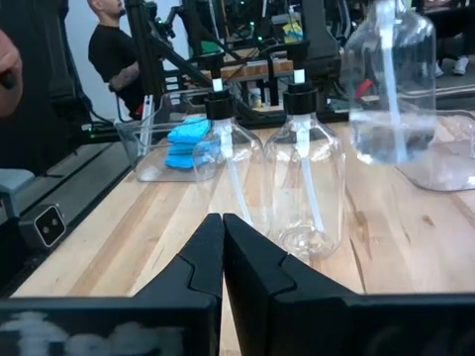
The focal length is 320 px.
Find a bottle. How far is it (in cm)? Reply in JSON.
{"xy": [303, 147], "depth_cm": 26.3}
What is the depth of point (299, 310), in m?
0.051
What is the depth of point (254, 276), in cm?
6.9
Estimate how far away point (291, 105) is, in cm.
24.9
